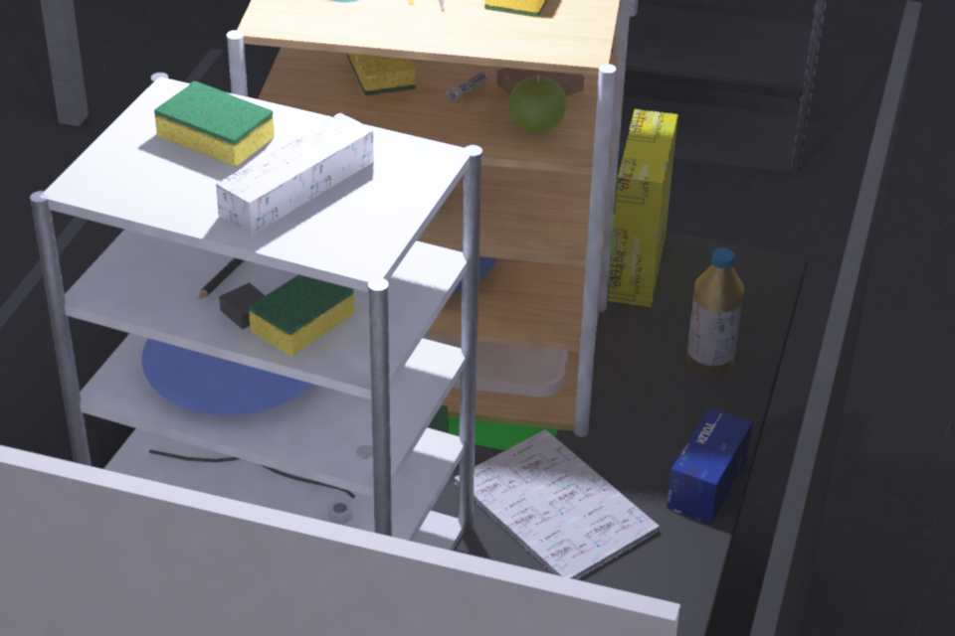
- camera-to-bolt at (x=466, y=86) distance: 2.32m
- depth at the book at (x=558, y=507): 2.35m
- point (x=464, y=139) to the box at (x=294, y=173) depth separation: 0.39m
